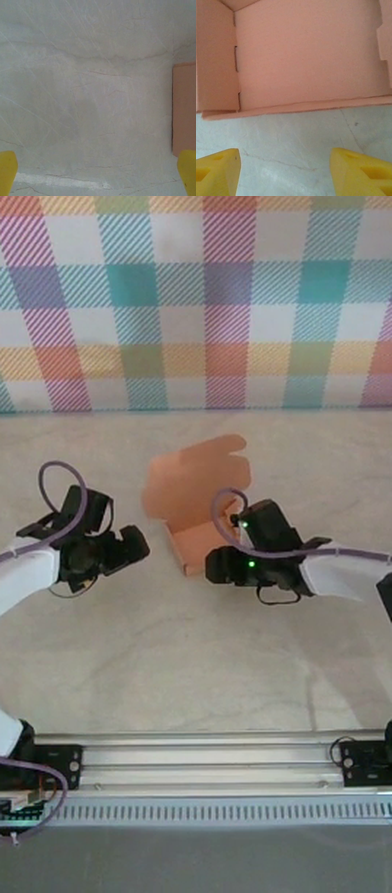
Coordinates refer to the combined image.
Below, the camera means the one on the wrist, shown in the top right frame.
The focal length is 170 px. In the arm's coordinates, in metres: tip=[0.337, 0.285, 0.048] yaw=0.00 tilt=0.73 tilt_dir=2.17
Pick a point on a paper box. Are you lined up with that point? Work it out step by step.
Paper box: pixel (305, 54)
Spot straight below the gripper: (306, 145)
Error right in the image: about 0.003 m
Error up in the image: about 0.069 m
Image right, in the arm's axes = (cos(yaw), sin(yaw)) = (cos(0.00), sin(0.00)) = (1.000, 0.000)
Image up, in the arm's axes = (-sin(yaw), cos(yaw)) = (0.000, 1.000)
Move = error right * image right + error up * image up = 0.003 * (1.000, 0.000) + 0.069 * (0.000, 1.000) = (0.003, 0.069) m
New position = tip + move = (0.337, 0.285) + (0.003, 0.069) = (0.340, 0.354) m
Distance to move = sqrt(0.003^2 + 0.069^2) = 0.069 m
Lined up (within 0.02 m)? 0.069 >= 0.02, so no
